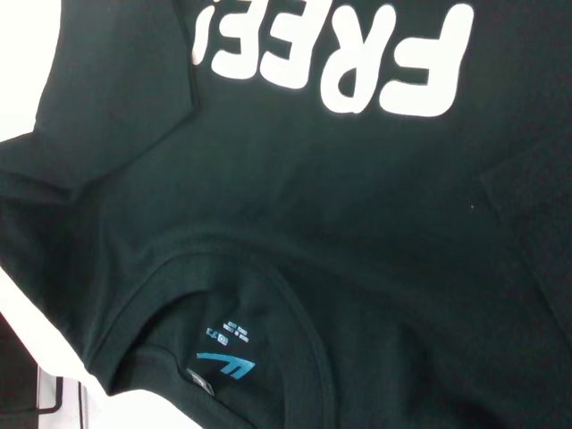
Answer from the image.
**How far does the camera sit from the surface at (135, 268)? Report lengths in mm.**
340 mm

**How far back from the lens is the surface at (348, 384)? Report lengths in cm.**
24.0 cm

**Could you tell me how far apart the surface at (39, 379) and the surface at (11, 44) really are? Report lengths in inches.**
19.0 in

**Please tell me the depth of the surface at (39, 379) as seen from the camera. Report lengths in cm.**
76.2 cm

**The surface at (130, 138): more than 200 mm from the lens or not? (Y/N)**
Y

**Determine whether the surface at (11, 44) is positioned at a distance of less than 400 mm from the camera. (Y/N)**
N

